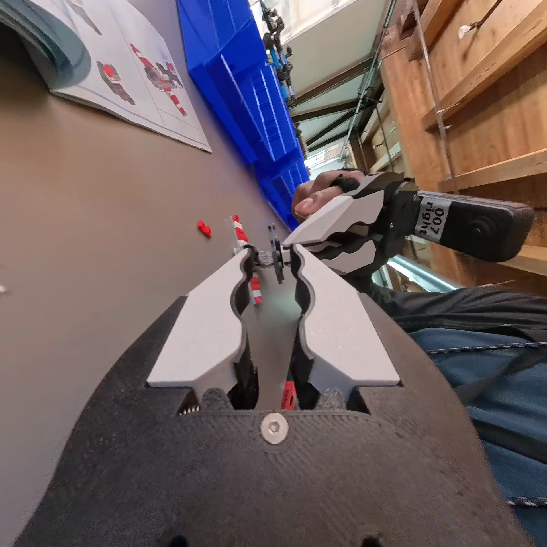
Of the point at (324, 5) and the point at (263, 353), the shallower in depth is the point at (263, 353).
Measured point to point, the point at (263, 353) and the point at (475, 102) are 499 centimeters apart.
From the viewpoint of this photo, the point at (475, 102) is 334 centimeters away.
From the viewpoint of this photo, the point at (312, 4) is 314 centimeters away.
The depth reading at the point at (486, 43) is 289 centimeters.
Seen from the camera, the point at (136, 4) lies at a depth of 23 centimeters.
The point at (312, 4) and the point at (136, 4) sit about 453 centimeters from each other.
